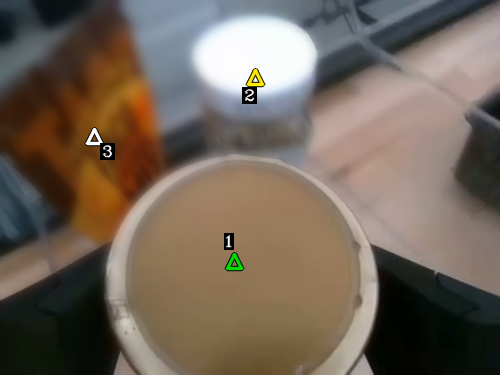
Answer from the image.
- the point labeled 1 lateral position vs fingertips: Left 0.4 centimeters.
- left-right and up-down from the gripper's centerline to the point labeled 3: Left 5.3 centimeters, then up 3.0 centimeters.
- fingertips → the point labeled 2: 5.8 centimeters.
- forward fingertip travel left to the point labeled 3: 3.3 centimeters.
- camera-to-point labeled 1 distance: 7.4 centimeters.
